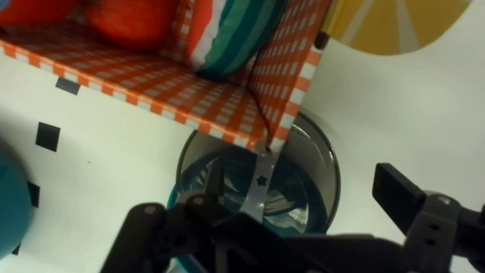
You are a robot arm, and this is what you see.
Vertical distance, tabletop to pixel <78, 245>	0 millimeters
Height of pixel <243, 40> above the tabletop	47 millimeters
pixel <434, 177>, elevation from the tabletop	0 millimeters
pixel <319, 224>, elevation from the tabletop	26 millimeters
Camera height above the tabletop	210 millimeters
